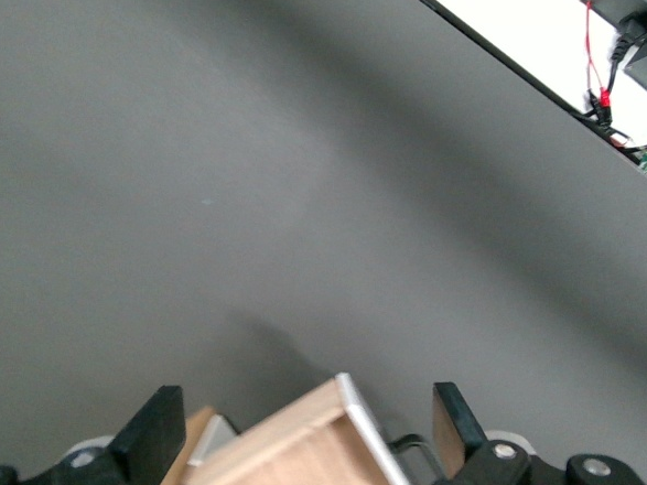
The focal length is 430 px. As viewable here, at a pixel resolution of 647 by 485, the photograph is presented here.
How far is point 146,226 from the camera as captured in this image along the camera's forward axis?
0.525 meters

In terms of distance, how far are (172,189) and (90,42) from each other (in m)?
0.192

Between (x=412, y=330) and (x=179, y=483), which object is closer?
(x=179, y=483)

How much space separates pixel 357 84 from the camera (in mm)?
516

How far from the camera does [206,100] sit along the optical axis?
0.515m

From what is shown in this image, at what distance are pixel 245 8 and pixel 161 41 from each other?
0.347 ft

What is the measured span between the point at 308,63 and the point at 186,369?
40.5 centimetres

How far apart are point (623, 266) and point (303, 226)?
1.360 ft

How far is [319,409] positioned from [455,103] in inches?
15.21

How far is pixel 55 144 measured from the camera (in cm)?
51.6

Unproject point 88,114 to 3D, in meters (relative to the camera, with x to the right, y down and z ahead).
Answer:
(-0.278, -0.152, 0.514)

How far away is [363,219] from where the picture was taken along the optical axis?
20.74 inches

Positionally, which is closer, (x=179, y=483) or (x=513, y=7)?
(x=179, y=483)

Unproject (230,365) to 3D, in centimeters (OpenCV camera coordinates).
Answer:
(-11.6, 15.5, 53.8)

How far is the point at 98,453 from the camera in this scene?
0.366ft

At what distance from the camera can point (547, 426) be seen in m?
0.547

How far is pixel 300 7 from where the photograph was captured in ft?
1.670

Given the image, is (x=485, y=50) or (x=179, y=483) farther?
(x=485, y=50)

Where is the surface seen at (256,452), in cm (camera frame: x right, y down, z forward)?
(-6.0, 18.8, 38.0)

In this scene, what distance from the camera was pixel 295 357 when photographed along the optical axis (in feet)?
1.766

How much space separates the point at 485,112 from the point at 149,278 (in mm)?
460
